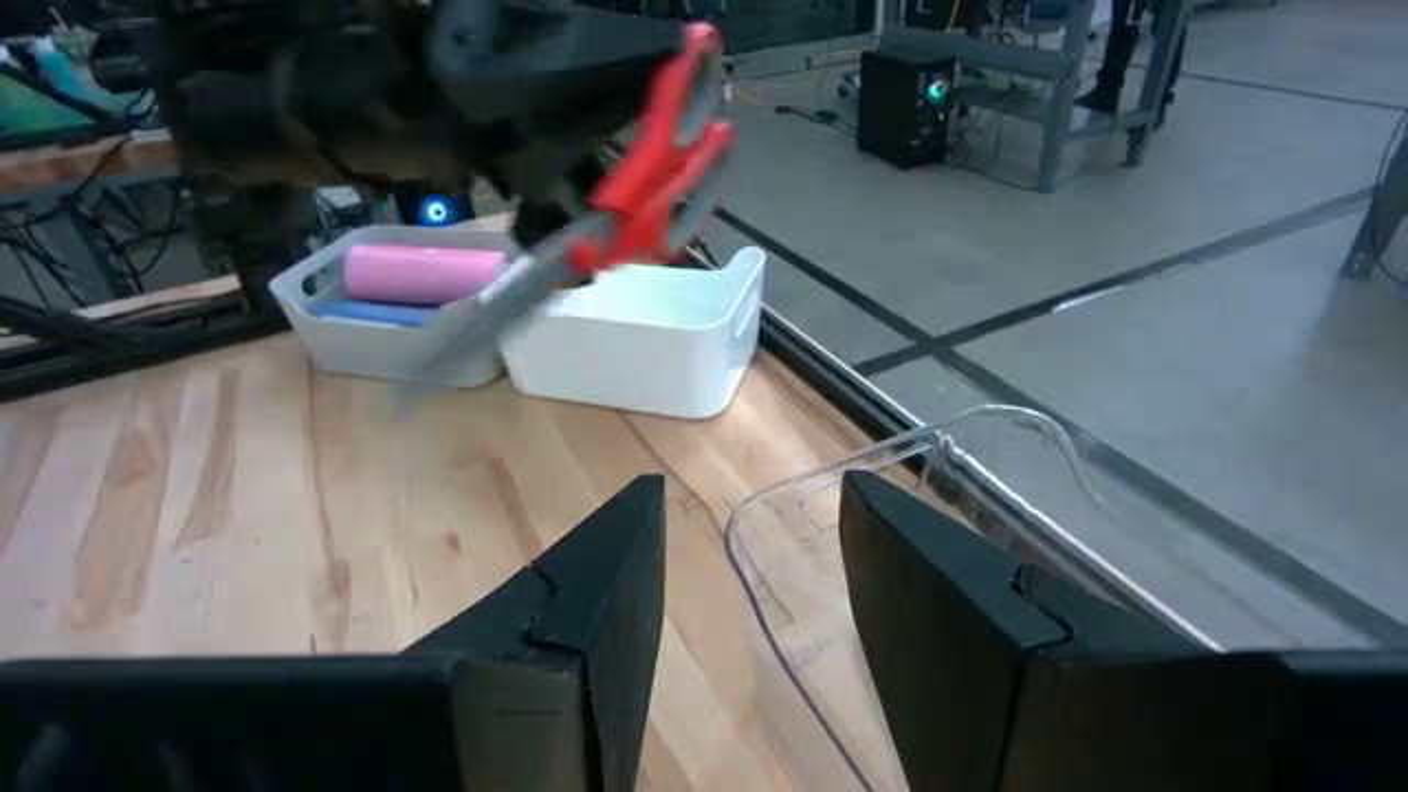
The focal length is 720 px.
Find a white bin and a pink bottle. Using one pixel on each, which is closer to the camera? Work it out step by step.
White bin: at (639, 342), depth ≈ 49.4 cm
Pink bottle: at (392, 273), depth ≈ 61.8 cm
Compare the depths: 49.4 < 61.8
Answer: white bin
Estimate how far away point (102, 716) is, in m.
0.033
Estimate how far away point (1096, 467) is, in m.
1.679
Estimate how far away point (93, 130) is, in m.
1.425
